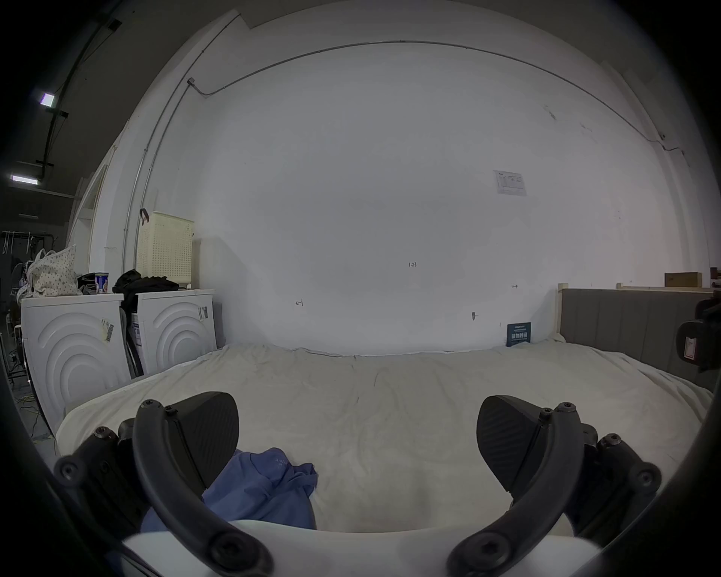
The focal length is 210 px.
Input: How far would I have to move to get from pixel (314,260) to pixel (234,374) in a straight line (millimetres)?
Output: 735 millimetres.
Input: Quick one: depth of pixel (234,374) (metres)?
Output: 0.708 metres.
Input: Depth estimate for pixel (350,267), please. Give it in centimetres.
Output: 116.4 centimetres.
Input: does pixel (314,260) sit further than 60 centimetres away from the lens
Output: Yes.
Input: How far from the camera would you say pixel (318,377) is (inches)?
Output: 29.6 inches.
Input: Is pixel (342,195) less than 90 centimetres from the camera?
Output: No.
